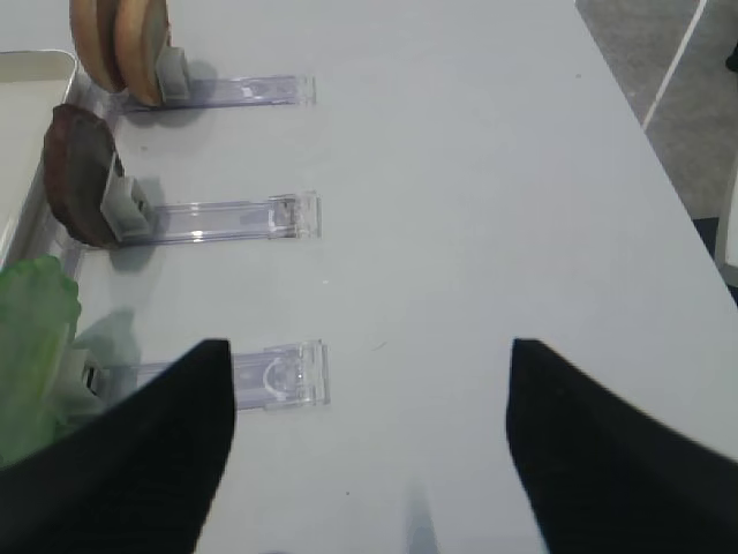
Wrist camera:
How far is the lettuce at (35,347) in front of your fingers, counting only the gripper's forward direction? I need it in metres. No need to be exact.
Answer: 0.14 metres
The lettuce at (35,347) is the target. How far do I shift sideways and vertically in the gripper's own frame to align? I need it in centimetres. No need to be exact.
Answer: left 17 centimetres, then down 8 centimetres
